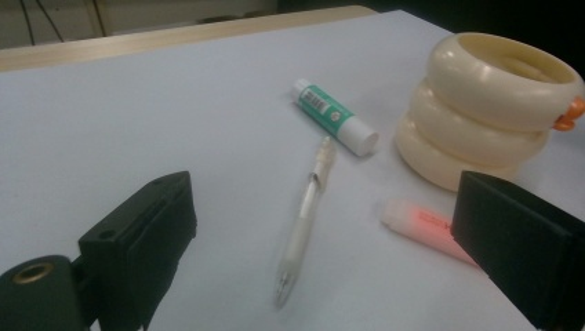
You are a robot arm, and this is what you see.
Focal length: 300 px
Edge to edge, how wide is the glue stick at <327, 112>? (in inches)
1.0 inches
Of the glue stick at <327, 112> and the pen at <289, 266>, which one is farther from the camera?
The glue stick
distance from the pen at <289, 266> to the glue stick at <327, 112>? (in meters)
0.142 meters
